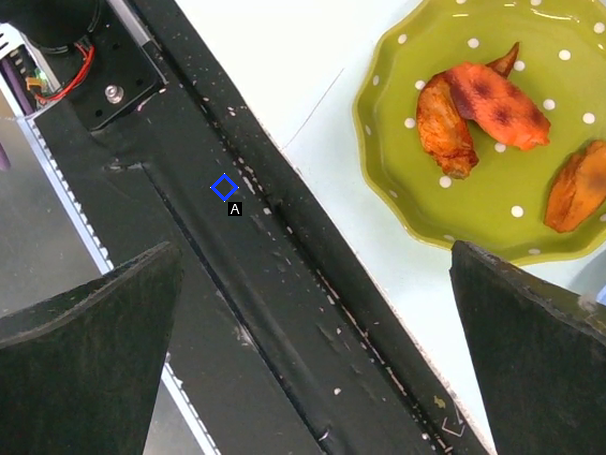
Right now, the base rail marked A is twenty centimetres from the gripper tips.
